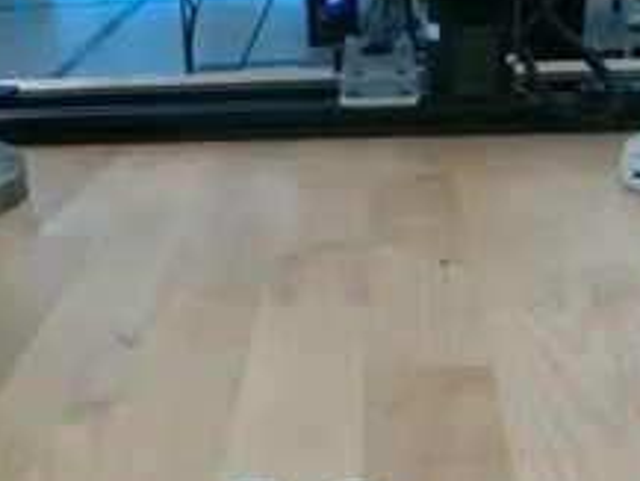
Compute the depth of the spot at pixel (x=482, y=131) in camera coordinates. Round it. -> 0.62 metres
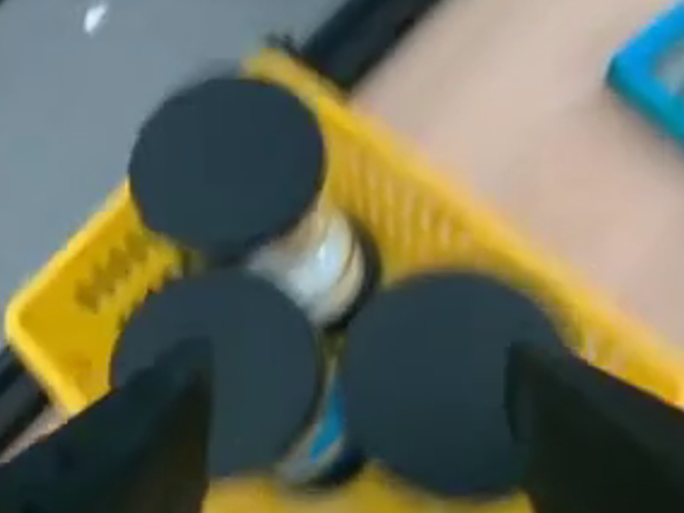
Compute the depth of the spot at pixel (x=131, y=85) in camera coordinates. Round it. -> 1.27 metres
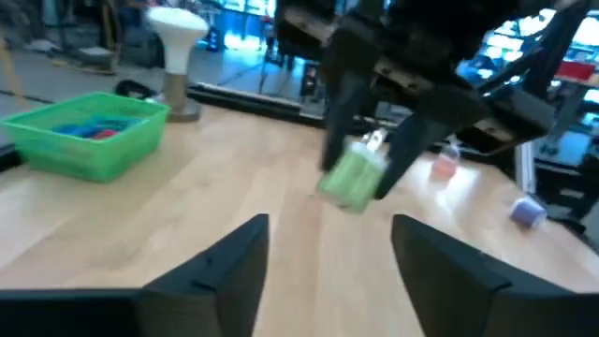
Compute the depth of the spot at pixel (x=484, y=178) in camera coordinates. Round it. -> 0.57 metres
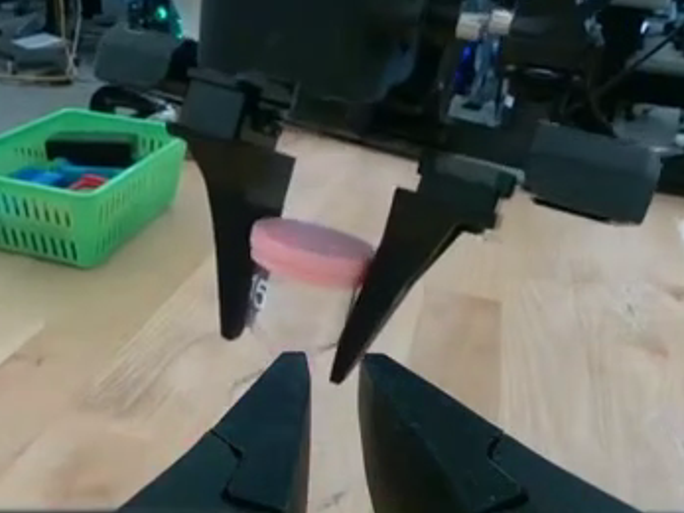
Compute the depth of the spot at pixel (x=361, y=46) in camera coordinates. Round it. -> 0.14 metres
